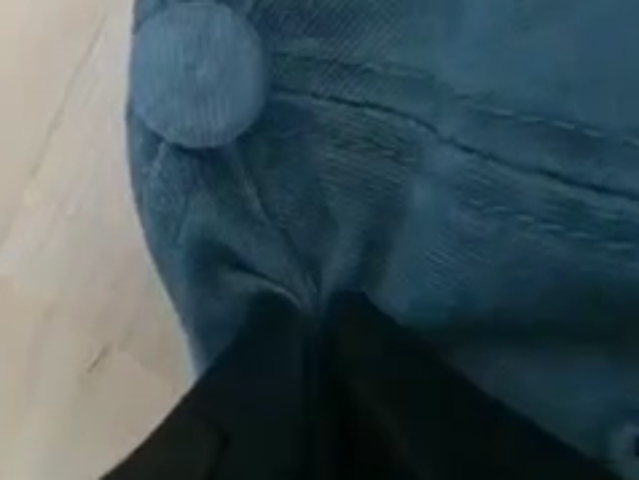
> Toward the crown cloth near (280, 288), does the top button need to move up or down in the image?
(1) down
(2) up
(1)
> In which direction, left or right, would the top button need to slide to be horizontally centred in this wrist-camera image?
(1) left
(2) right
(2)
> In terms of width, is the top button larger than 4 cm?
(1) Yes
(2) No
(2)
